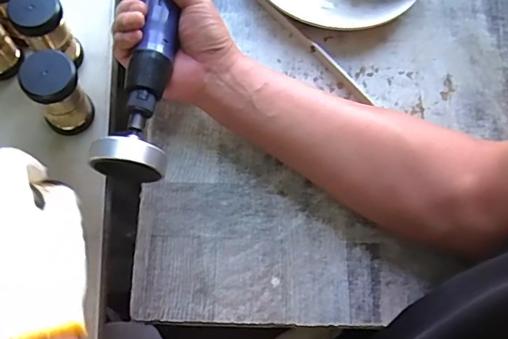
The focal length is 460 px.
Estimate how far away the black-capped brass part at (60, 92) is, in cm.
41.6
